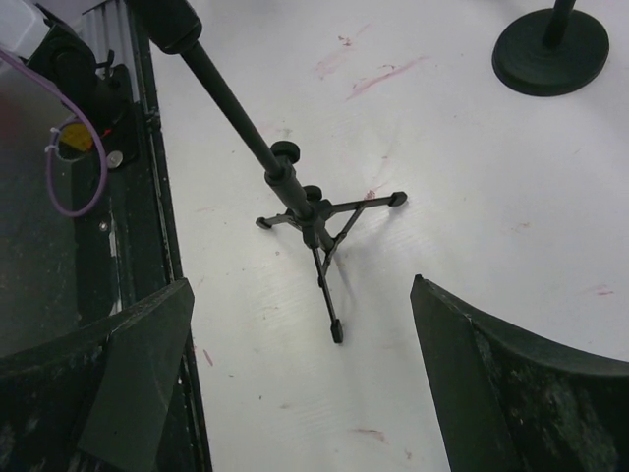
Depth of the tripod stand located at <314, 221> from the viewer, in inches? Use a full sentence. The distance between the lens and the tripod stand located at <314, 221> is 12.4in.
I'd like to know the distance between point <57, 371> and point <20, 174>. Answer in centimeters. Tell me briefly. Straight-line distance, point <57, 371> to point <20, 174>: 68.1cm.
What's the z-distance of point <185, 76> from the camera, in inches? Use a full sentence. Along the camera's viewing axis, point <185, 76> is 22.5in out.
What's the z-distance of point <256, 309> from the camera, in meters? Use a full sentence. Relative to the camera, point <256, 309> sits at a depth of 0.409m.
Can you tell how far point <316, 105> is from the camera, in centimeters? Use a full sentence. Relative to the camera, point <316, 105> sits at a depth of 48.3cm.
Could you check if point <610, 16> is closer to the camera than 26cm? no
